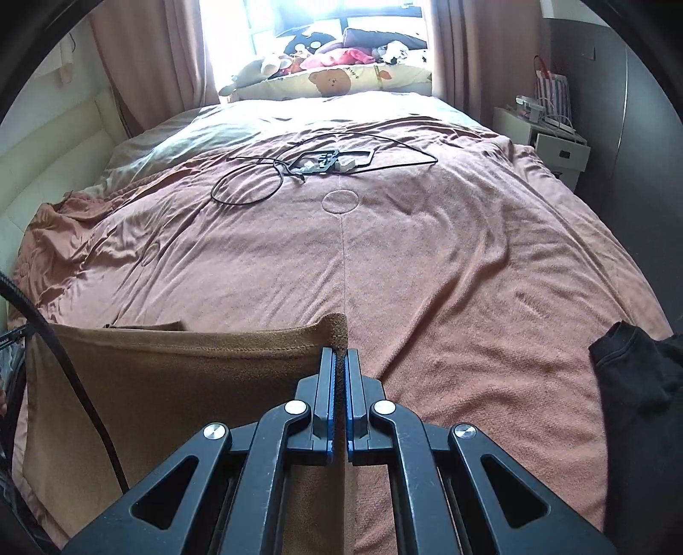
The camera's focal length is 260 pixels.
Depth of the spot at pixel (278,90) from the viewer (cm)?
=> 110.5
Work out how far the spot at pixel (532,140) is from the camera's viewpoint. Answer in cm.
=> 90.6
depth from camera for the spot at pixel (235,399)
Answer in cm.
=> 15.1
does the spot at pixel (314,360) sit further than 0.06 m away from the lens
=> Yes
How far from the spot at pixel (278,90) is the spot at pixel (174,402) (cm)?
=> 147.9
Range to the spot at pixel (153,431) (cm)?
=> 16.2
